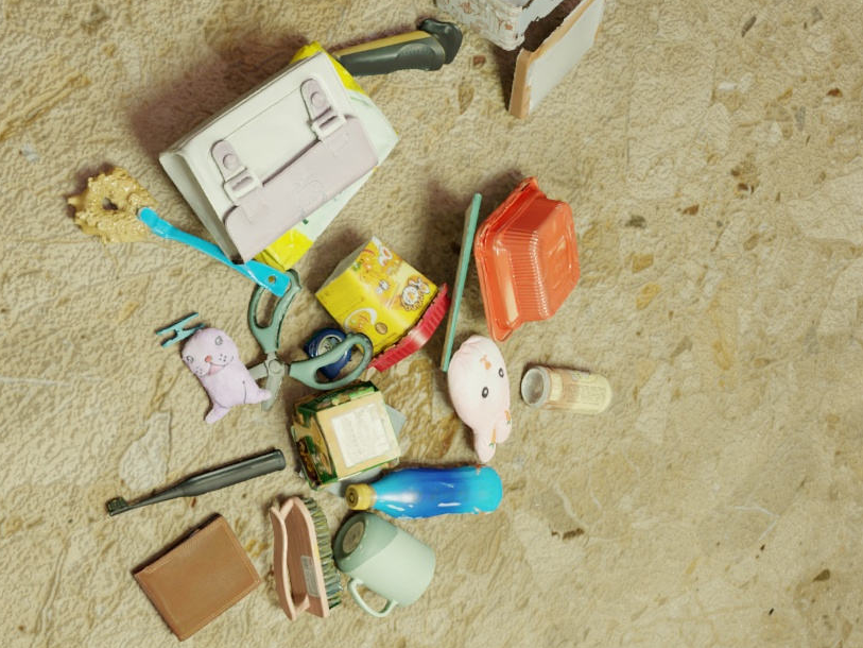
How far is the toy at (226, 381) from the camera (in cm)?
111.6
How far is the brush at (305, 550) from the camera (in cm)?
116.6
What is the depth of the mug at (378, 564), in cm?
119.7
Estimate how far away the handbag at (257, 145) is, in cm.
102.9
